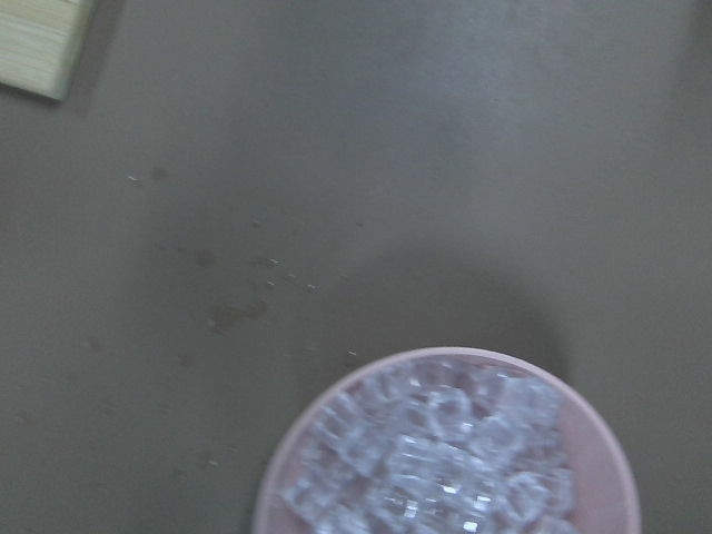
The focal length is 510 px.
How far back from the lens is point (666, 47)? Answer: roughly 36.5 cm
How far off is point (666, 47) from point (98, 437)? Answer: roughly 49.4 cm
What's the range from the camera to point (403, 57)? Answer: roughly 36.6 cm
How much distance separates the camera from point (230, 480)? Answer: roughly 36.8 cm
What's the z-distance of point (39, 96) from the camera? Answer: roughly 36.7 cm
